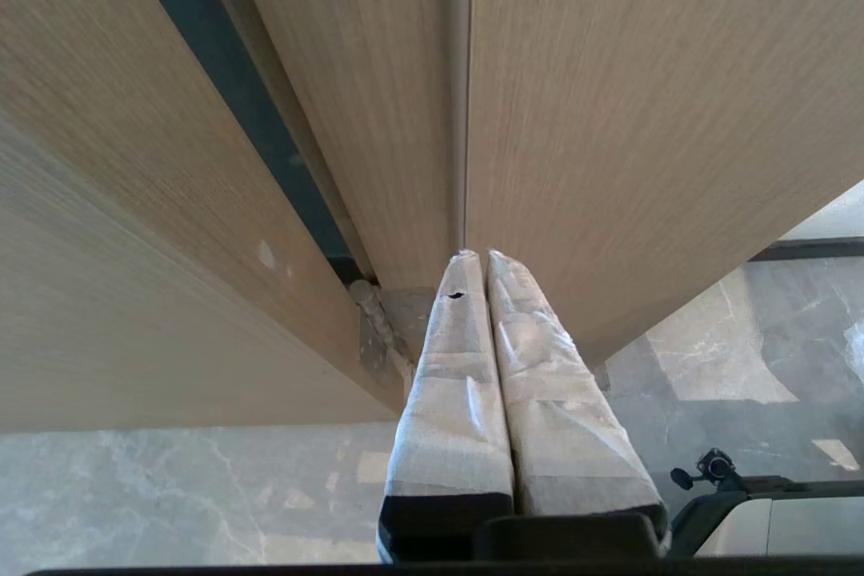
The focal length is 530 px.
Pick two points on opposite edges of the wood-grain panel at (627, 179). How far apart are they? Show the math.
Real span ≈ 17.4 cm
Endpoints: (469, 179), (859, 179)
Span in the image = 859 - 469 = 390 px
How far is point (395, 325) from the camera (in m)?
0.447
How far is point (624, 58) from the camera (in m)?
0.160
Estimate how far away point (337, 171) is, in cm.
23.8
